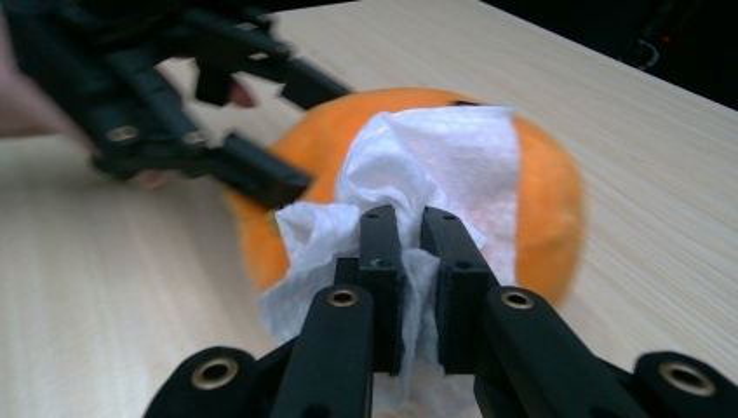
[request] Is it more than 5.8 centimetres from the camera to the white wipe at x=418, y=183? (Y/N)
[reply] Y
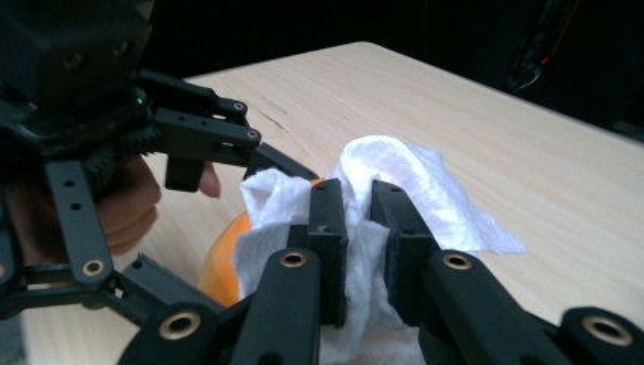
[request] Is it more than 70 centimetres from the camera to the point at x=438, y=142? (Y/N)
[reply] N
